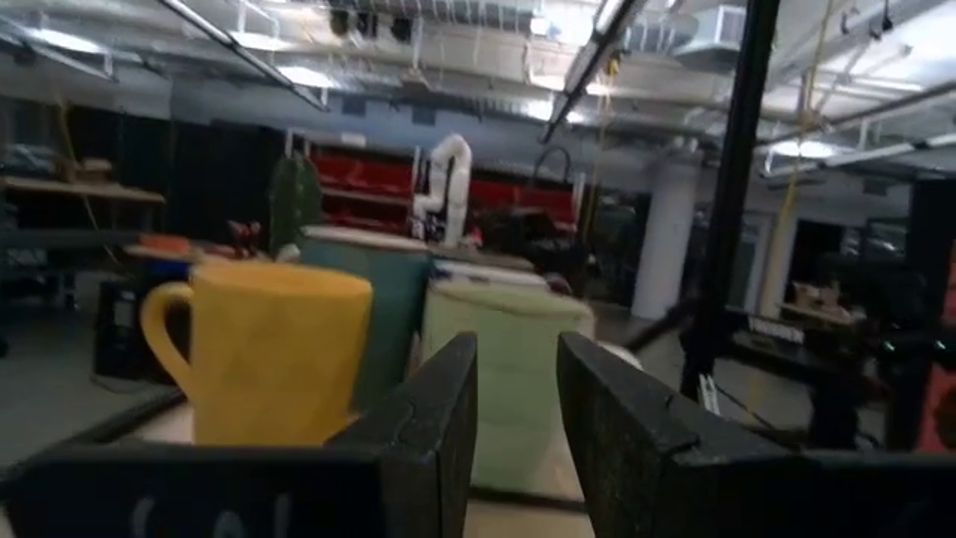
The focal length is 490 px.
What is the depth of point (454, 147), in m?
2.354
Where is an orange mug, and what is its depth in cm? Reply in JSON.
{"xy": [277, 351], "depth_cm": 21.7}
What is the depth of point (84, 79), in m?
4.487
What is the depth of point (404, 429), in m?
0.063
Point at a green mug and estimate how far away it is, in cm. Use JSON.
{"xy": [508, 372], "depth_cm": 22.5}
